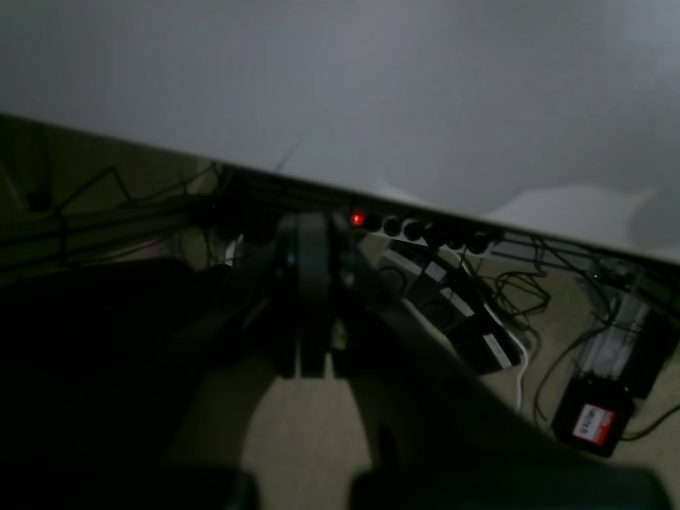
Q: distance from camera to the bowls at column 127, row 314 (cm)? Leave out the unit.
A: not in view
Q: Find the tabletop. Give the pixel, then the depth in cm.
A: column 344, row 85, 13.1 centimeters
